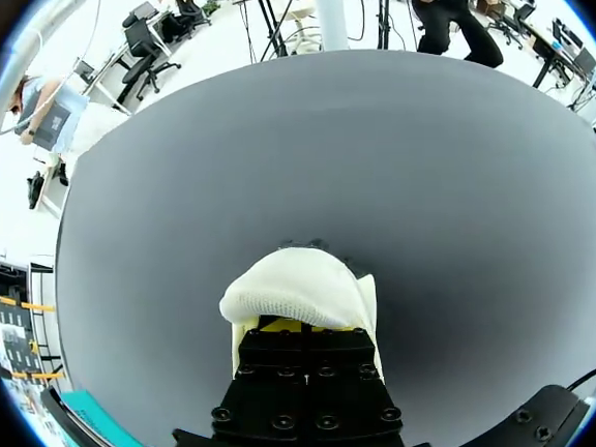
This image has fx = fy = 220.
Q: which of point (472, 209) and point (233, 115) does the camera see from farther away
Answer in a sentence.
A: I'd go with point (233, 115).
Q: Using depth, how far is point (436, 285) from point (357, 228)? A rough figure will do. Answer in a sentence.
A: I get 9 centimetres.
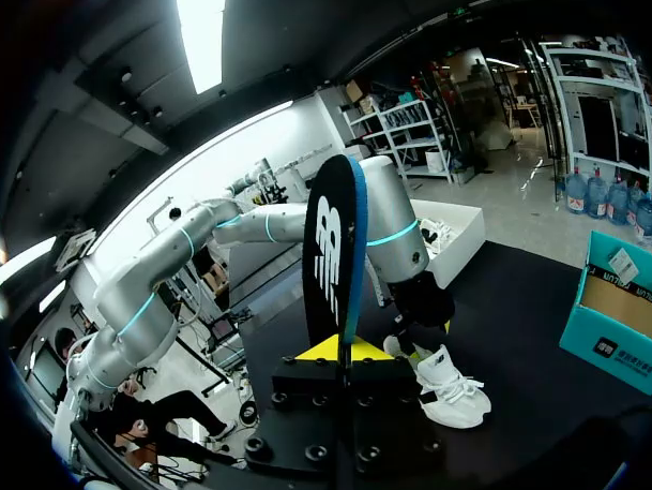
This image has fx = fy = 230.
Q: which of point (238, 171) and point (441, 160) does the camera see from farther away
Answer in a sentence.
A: I'd go with point (238, 171).
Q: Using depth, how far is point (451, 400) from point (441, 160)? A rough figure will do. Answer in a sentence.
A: I get 352 centimetres.
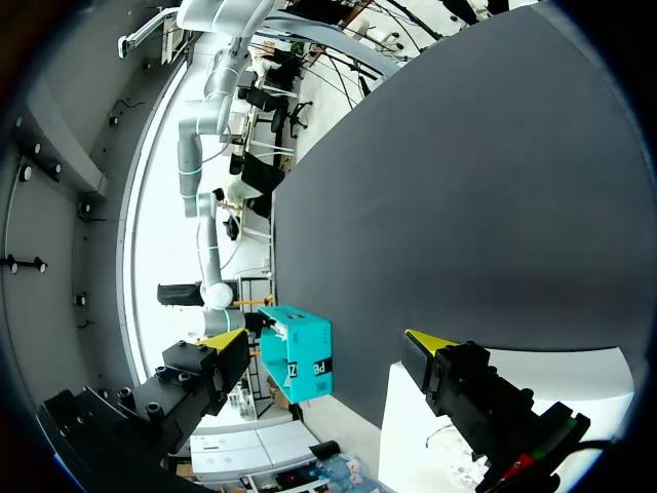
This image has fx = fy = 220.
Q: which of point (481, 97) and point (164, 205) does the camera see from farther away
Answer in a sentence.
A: I'd go with point (164, 205).
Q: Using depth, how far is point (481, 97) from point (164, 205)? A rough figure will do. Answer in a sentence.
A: I get 372 centimetres.
